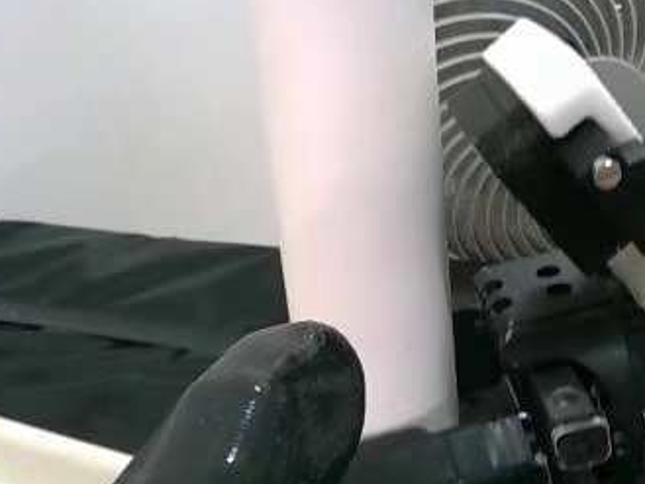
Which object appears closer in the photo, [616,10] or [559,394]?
[559,394]

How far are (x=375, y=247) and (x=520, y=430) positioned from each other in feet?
0.170

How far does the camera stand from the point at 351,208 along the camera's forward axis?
0.171 m

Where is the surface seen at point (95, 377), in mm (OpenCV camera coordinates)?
(-96, 59, 353)

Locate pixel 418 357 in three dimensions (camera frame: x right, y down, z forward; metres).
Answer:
(0.022, 0.026, 0.178)

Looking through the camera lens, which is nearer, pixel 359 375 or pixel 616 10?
pixel 359 375

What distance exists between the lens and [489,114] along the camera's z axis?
171mm

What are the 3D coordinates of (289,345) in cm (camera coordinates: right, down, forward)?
(-0.4, 1.2, 9.1)

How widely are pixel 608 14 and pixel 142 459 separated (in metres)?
0.415

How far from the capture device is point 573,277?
194mm

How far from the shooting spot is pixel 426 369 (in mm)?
179

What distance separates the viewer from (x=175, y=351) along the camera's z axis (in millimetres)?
367

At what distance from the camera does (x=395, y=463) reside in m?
0.168

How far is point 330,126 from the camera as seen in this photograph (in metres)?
0.166

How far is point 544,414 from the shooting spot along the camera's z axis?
0.546 ft

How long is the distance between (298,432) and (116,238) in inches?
16.36

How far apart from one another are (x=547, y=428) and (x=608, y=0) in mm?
322

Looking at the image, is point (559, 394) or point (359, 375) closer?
point (359, 375)

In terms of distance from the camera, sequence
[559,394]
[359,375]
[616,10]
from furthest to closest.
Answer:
1. [616,10]
2. [559,394]
3. [359,375]

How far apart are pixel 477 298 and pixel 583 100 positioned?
70 mm

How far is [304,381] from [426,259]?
0.092 metres

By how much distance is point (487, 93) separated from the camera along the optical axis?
0.172 metres

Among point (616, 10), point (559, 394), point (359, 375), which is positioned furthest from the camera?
point (616, 10)
